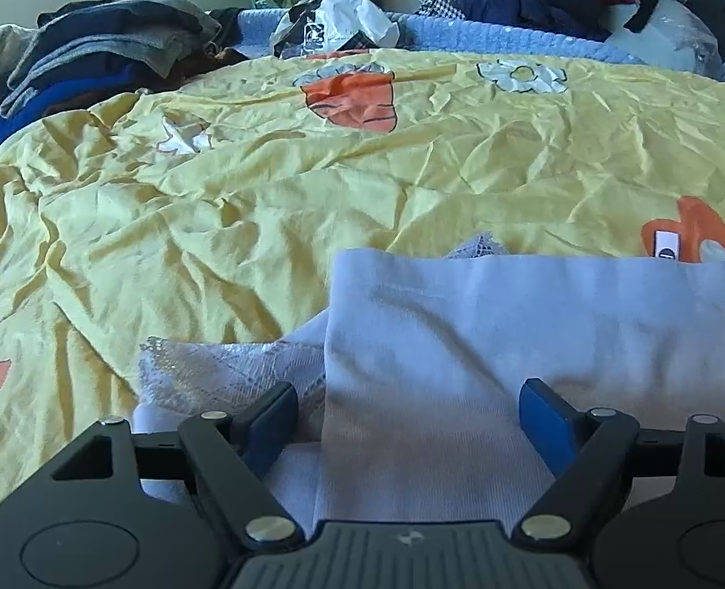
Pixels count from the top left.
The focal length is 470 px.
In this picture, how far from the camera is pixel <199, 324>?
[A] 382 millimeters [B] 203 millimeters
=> B
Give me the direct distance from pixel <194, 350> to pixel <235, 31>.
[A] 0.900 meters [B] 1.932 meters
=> A
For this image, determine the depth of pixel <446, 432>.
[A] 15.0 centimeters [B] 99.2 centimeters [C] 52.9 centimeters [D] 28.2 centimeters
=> A
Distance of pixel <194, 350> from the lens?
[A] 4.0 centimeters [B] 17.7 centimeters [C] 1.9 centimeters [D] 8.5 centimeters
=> B
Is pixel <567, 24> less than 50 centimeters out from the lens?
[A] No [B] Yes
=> A
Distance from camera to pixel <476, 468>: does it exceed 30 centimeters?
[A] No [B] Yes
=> A
